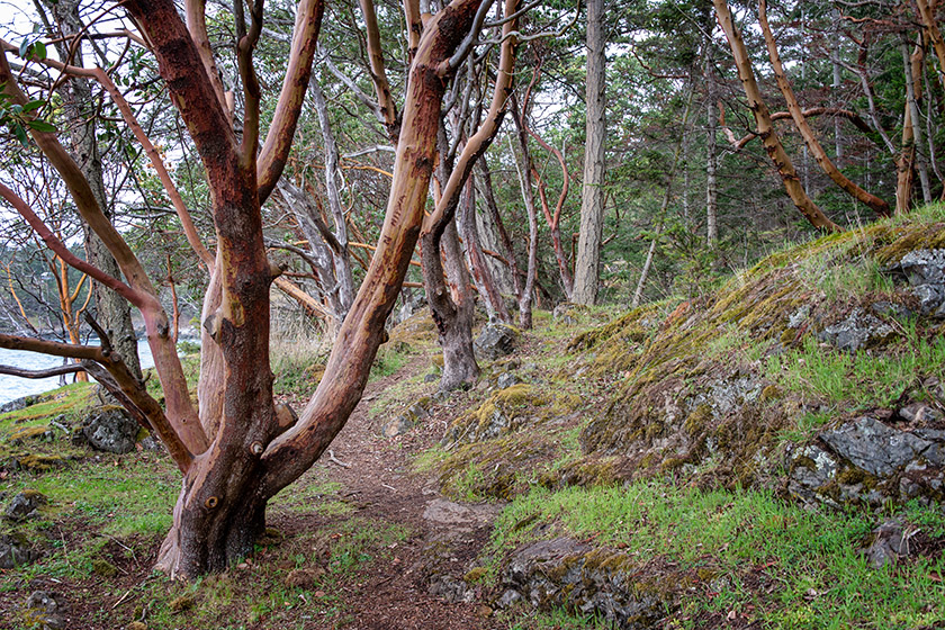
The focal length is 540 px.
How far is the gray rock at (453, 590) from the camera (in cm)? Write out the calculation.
Edge pixels: (430, 581), (473, 598)
True size ~ 29.4 cm
Apparent size = sqrt((473 - 430)**2 + (598 - 581)**2) = 46 px
Depth = focal length * true size / apparent size = 540 * 29.4 / 46 = 345.1 cm
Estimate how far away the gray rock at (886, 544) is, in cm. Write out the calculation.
Edge pixels: (867, 557), (907, 529)
True size ~ 20.4 cm
Apparent size = sqrt((907 - 867)**2 + (557 - 529)**2) = 49 px
Depth = focal length * true size / apparent size = 540 * 20.4 / 49 = 224.8 cm
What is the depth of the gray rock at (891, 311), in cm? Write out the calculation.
Edge pixels: (871, 308), (912, 312)
True size ~ 23.5 cm
Apparent size = sqrt((912 - 871)**2 + (312 - 308)**2) = 41 px
Depth = focal length * true size / apparent size = 540 * 23.5 / 41 = 309.5 cm
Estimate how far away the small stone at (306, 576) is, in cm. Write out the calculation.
Edge pixels: (285, 577), (323, 574)
True size ~ 24.5 cm
Apparent size = sqrt((323 - 285)**2 + (577 - 574)**2) = 38 px
Depth = focal length * true size / apparent size = 540 * 24.5 / 38 = 348.2 cm
